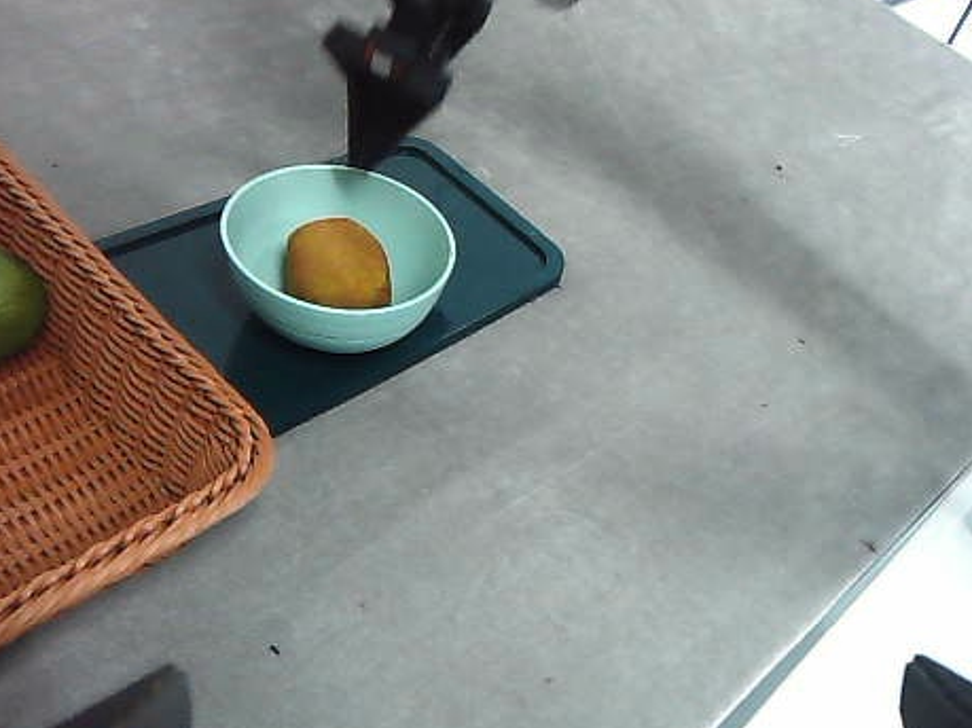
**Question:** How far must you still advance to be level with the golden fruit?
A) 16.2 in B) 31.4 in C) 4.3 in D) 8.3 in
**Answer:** A) 16.2 in

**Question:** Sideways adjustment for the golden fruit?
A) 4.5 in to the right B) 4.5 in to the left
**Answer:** B) 4.5 in to the left

